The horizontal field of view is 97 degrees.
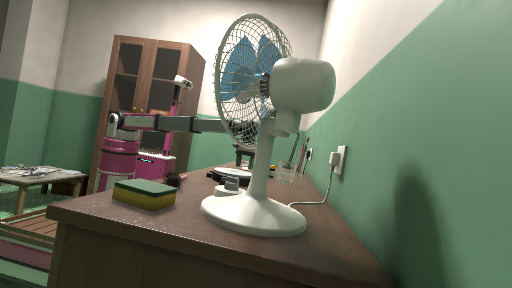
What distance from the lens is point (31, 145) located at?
268.0 centimetres

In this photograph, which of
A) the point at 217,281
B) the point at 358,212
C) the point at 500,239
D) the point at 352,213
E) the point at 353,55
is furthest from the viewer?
the point at 353,55

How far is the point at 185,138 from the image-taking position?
239.0 cm

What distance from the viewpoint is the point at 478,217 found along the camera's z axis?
19.1 centimetres

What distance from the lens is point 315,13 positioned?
241.9 centimetres

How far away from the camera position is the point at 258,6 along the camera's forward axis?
98.49 inches

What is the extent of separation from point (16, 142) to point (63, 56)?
3.734 ft

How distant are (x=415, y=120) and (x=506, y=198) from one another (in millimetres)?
164

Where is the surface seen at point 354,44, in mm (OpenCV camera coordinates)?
(339, -343, 782)

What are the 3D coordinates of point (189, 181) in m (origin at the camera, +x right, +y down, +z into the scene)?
(-0.196, 0.111, 0.670)

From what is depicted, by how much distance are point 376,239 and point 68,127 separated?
11.420 ft

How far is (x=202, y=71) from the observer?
99.09 inches

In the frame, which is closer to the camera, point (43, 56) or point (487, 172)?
point (487, 172)

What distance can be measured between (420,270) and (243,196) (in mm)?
285

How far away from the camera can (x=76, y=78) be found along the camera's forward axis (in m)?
2.778

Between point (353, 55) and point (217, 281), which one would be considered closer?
point (217, 281)

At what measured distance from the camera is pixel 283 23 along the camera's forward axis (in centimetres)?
246.1

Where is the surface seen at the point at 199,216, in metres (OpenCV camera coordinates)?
(-0.099, 0.128, 0.400)

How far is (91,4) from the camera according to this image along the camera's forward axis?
109.28 inches

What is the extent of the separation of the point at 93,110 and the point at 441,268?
10.971ft

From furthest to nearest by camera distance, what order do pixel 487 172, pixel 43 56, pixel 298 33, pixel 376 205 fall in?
1. pixel 43 56
2. pixel 298 33
3. pixel 376 205
4. pixel 487 172

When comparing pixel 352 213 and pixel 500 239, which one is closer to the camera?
pixel 500 239

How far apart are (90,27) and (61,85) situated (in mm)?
797
